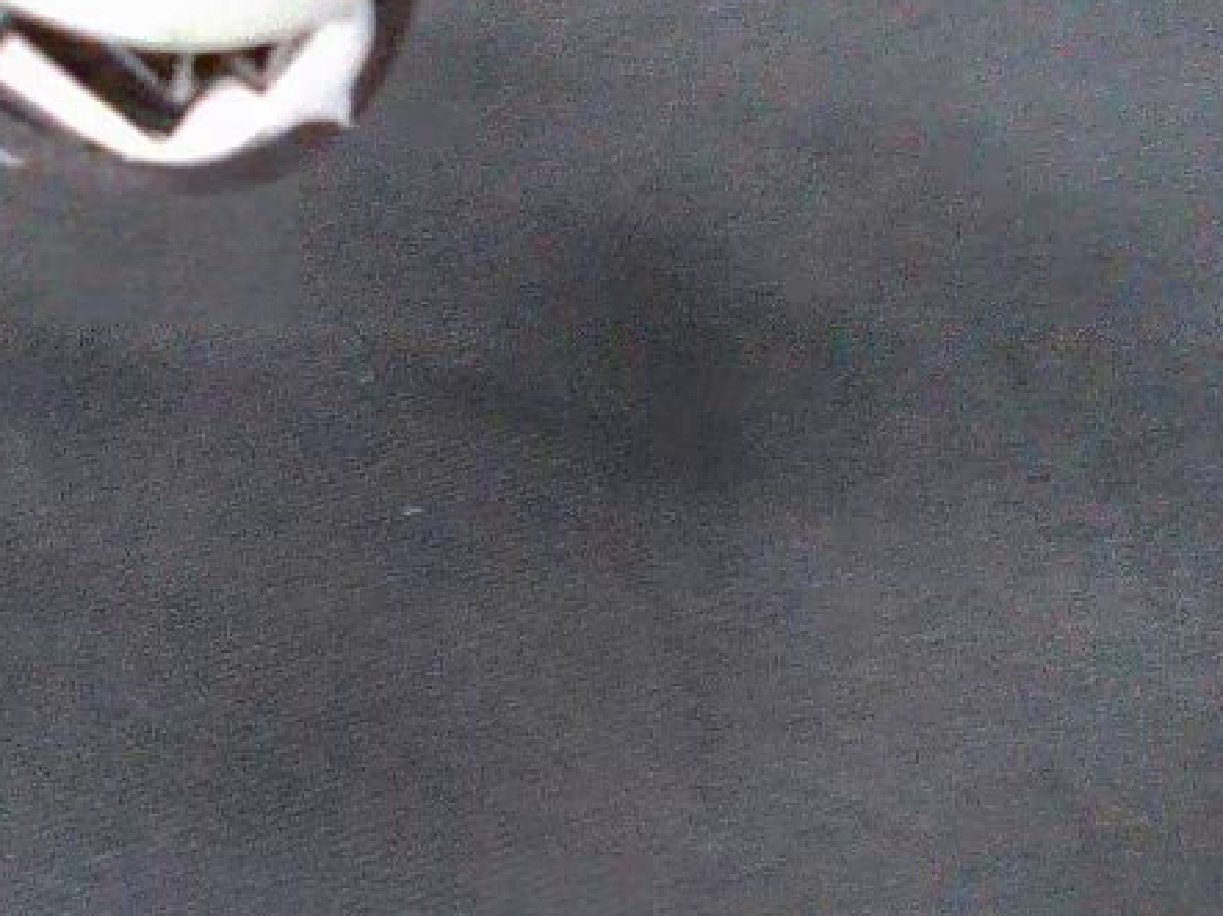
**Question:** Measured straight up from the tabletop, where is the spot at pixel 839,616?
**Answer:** 0.0 cm

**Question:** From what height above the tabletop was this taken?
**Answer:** 12.8 cm

